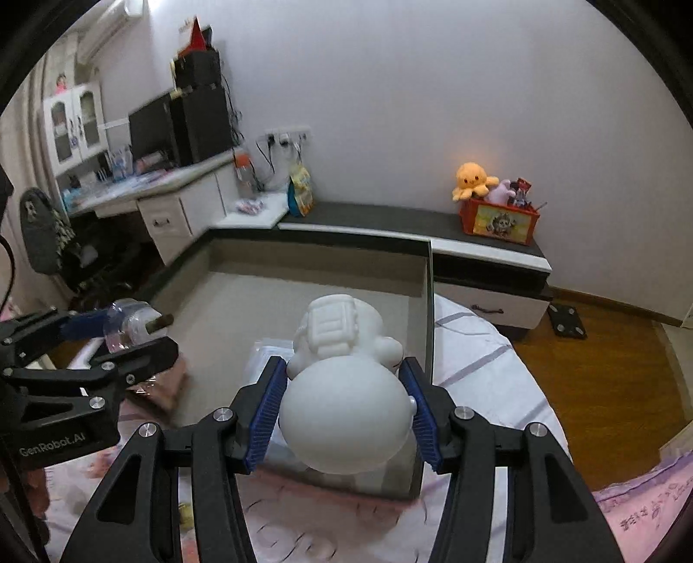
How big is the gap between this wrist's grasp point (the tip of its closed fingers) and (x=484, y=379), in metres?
0.13

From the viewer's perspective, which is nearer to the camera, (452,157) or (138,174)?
(452,157)

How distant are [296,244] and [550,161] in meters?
1.24

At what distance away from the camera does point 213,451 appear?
0.184ft

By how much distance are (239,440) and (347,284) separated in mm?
228

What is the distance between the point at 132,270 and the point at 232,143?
4.119 feet

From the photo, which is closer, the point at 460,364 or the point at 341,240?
the point at 460,364

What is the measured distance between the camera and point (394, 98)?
86.3cm

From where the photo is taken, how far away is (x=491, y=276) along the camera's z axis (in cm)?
89.0

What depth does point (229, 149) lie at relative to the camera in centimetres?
107.4

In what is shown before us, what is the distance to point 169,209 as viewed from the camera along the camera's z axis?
85.9 centimetres

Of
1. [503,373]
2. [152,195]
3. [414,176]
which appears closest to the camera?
[503,373]

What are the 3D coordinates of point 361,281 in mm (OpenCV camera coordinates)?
(21, -16, 282)

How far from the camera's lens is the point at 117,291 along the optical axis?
55.63 inches

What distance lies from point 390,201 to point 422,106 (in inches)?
18.97

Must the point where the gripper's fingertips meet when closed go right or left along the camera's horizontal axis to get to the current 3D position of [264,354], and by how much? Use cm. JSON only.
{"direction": "left", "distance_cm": 5.6}

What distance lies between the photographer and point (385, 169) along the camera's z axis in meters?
1.09

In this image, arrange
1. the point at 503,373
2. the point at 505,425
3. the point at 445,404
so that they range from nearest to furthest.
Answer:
the point at 445,404
the point at 505,425
the point at 503,373

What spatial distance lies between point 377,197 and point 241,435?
49.16 inches

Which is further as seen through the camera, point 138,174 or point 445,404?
point 138,174

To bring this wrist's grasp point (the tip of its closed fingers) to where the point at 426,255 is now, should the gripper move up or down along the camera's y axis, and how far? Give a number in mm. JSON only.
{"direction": "up", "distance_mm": 77}

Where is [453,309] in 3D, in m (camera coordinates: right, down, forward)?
(0.114, 0.013, 0.254)

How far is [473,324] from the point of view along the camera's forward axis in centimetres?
23.6

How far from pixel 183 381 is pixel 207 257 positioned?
0.17 metres

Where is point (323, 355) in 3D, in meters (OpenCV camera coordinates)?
(-0.006, 0.022, 0.099)

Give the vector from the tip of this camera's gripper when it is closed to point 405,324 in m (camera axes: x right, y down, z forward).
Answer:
(0.058, -0.012, 0.111)

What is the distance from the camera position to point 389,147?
101.5 cm
